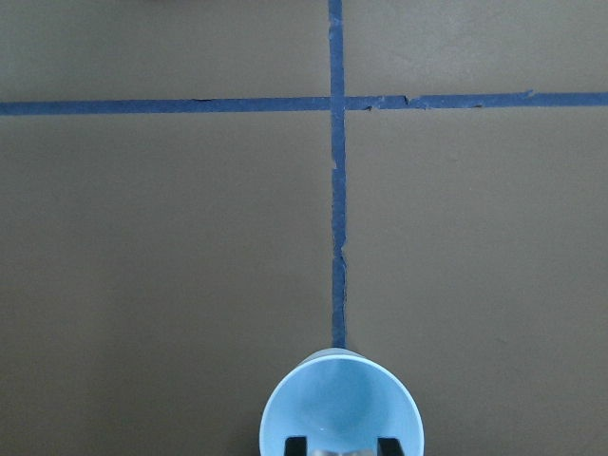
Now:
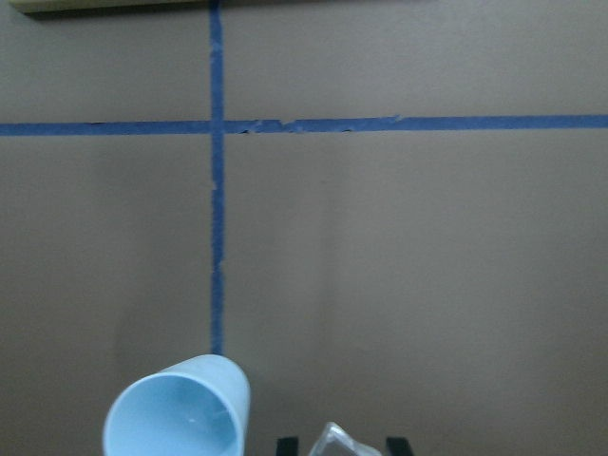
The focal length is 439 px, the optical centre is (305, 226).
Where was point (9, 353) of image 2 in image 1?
[106, 351]
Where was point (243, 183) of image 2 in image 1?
[367, 162]
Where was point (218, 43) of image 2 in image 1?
[338, 16]
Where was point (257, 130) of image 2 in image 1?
[381, 107]
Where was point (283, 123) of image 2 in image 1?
[409, 99]
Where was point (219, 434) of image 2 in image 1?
[351, 437]
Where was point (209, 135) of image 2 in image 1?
[329, 112]
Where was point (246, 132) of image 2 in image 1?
[369, 108]
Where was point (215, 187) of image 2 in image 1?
[335, 167]
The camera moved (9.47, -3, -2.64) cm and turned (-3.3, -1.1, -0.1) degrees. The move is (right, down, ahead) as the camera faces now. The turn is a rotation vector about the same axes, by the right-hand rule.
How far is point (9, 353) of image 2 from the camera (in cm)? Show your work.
Match in image 1: (106, 351)
Lens distortion: small
Corrected for the turn = (106, 351) rotated by (3.3, 1.1, 0.1) degrees = (119, 323)
Parallax in x = 119 - 9 = 110 px
Pixels from centre = 119 - 305 = -186 px
Depth = (focal length * move right - pixels from centre * move ahead) / parallax = (439 * 9.47 - (-186) * (-2.64)) / 110 = (4157.33 - 491.04) / 110 = 3666.29 / 110 = 33.3 cm
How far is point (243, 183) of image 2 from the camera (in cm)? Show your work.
Match in image 1: (367, 162)
Lens distortion: small
Corrected for the turn = (367, 162) rotated by (3.3, 1.1, 0.1) degrees = (376, 136)
Parallax in x = 376 - 243 = 133 px
Pixels from centre = 376 - 305 = 71 px
Depth = (focal length * move right - pixels from centre * move ahead) / parallax = (439 * 9.47 - 71 * (-2.64)) / 133 = (4157.33 - (-187.44)) / 133 = 4344.77 / 133 = 32.7 cm
